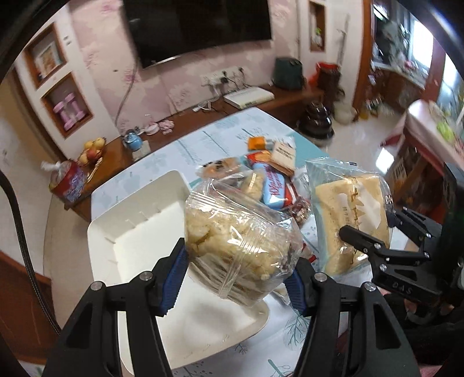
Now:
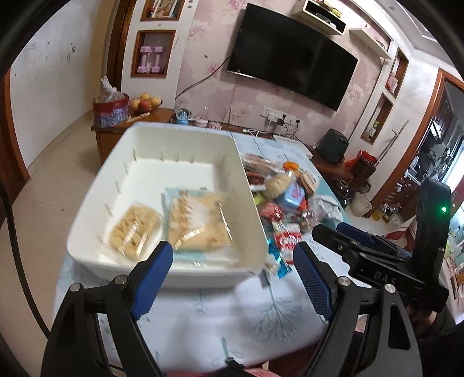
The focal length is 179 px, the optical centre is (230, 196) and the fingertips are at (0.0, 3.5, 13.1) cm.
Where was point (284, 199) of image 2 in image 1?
[265, 203]
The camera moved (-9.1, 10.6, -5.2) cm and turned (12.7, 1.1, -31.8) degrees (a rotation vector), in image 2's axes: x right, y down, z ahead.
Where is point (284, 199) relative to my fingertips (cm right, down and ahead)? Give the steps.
Same point in image 1: (265, 203)
Lens distortion: small
With the camera's turn undone = (265, 203) rotated by (-12.7, -1.1, 31.8) degrees = (243, 259)
Shift in y = 259 - 199 = 60 px
Pixels from centre = 259 - 196 = 63 px
Depth = (focal length × move down - pixels from centre × move ahead) / shift = (179 × 10.6 - 63 × (-5.2)) / 60 = (1897.4 - (-327.6)) / 60 = 2225 / 60 = 37.1 cm
Right of the camera ≈ 11.4 cm
Down from the camera ≈ 0.6 cm
Offset = (right, down, depth) - fingertips = (11.4, 0.6, 37.1) - (0.0, 3.5, 13.1) = (11.4, -2.9, 24.0) cm
Is that point where the fingertips would close? no
